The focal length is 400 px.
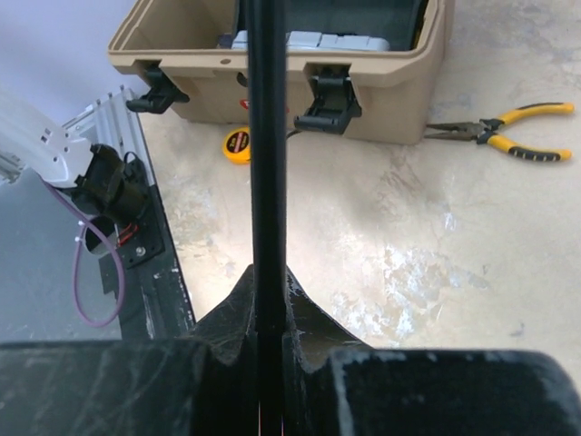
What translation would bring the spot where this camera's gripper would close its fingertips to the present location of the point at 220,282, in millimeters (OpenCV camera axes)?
(-89, 60, 391)

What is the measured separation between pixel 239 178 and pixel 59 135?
24.7cm

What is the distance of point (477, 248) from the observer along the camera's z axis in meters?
0.450

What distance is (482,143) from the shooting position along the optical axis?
1.621 ft

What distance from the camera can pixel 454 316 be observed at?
1.402 ft

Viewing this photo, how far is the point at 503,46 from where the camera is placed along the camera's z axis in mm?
547

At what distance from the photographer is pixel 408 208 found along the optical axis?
1.625 feet

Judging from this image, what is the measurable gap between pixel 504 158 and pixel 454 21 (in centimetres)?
24.6

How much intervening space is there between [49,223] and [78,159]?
0.279 meters

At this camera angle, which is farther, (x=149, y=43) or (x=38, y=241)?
(x=38, y=241)

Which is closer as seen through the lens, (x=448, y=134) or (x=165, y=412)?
(x=165, y=412)

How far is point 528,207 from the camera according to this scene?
0.450 metres

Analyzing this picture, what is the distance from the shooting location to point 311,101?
484mm

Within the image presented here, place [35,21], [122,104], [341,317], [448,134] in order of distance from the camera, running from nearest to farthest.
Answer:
[341,317] → [448,134] → [35,21] → [122,104]

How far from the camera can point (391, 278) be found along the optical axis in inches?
18.37

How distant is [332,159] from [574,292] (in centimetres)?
31.9

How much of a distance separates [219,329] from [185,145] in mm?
622

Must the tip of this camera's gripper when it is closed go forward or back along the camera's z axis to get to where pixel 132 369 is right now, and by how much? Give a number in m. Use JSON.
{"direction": "back", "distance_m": 0.115}

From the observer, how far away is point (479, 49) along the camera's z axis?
0.558 m

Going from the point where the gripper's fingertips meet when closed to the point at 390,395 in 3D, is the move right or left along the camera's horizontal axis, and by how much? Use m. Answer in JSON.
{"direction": "right", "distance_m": 0.016}

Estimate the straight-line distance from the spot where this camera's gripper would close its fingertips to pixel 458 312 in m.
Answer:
0.346

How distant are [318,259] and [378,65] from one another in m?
0.239

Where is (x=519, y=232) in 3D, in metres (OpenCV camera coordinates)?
(0.253, 0.017, 0.442)

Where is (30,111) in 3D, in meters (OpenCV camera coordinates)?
(-0.296, -0.121, 0.435)

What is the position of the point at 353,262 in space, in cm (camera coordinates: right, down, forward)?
(7.7, 5.6, 48.9)

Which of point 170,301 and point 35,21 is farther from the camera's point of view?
point 35,21

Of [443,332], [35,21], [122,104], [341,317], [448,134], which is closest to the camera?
[443,332]
